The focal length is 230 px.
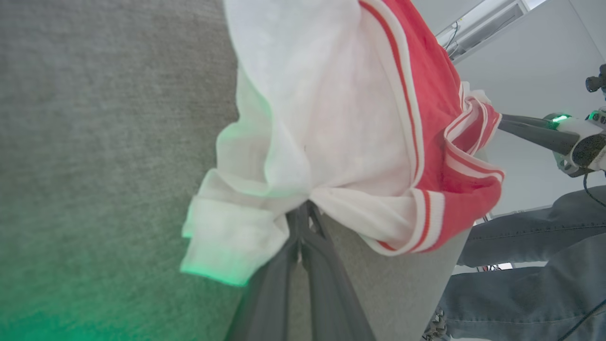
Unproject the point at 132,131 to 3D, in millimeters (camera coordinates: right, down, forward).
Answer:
(-46, -13, 61)

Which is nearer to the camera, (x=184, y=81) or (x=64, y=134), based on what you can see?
(x=64, y=134)

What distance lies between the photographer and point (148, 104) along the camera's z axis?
0.065 m

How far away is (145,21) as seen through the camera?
0.070 m

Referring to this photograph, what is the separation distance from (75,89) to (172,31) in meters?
0.036

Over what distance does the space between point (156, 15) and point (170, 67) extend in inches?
0.76

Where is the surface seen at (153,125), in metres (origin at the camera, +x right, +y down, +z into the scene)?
(-0.043, -0.016, 0.065)

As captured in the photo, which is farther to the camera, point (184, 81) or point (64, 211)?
point (184, 81)

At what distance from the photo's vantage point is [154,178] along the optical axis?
62mm

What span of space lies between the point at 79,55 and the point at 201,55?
0.113ft

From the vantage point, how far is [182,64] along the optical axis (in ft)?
0.245

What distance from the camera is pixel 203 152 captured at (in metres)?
0.075

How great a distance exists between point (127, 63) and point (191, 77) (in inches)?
0.71

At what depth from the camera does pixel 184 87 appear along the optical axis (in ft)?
0.240

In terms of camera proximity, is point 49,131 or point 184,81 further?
point 184,81

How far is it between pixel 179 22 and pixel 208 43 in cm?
1.1

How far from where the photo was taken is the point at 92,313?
0.051 meters

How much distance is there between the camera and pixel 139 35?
0.222ft

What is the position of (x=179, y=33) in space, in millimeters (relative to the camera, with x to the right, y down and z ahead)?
(-42, -50, 77)

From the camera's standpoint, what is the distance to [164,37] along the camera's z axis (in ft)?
0.238
